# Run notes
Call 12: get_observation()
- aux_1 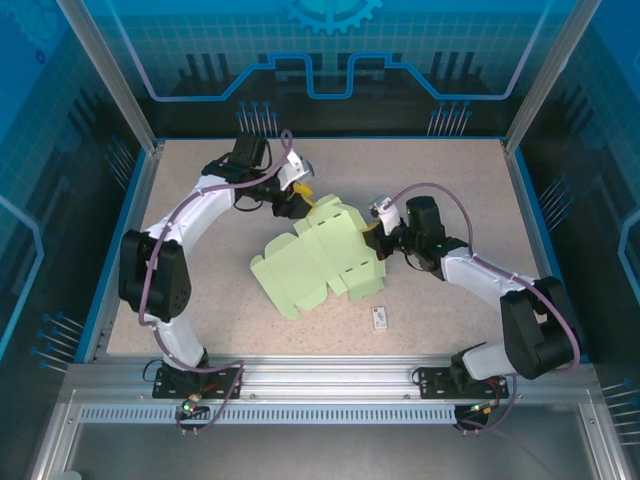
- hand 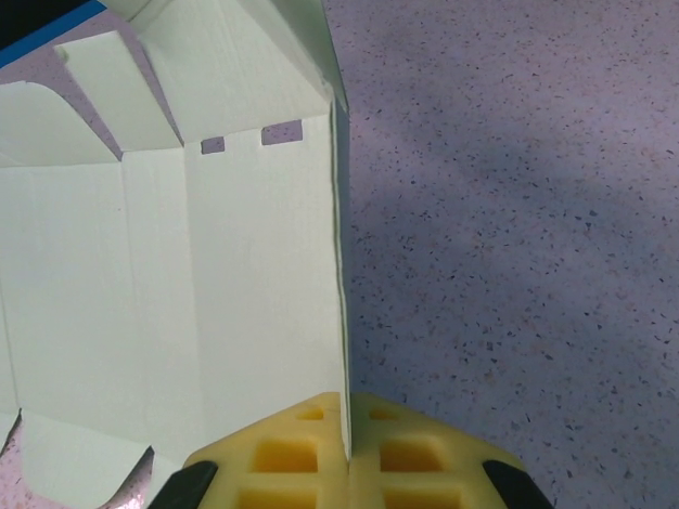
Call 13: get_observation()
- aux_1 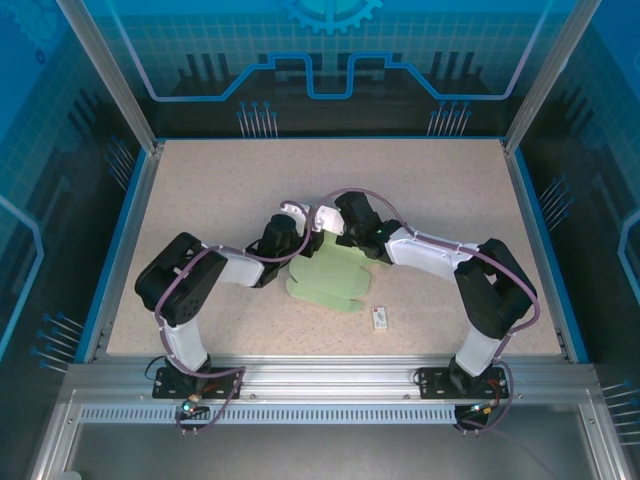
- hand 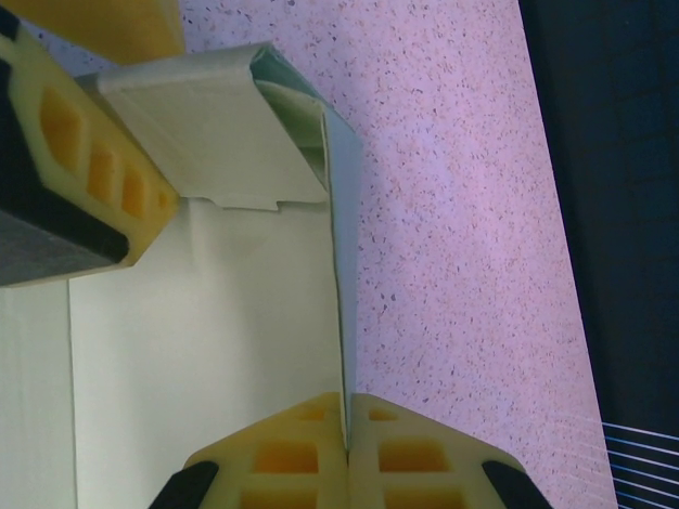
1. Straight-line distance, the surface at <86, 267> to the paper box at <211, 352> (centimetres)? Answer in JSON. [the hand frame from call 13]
{"value_cm": 8}
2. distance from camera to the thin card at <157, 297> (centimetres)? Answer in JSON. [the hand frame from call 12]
{"value_cm": 16}
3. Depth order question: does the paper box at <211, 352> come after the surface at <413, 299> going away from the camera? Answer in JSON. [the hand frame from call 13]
{"value": false}
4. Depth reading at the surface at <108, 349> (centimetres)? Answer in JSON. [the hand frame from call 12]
{"value_cm": 18}
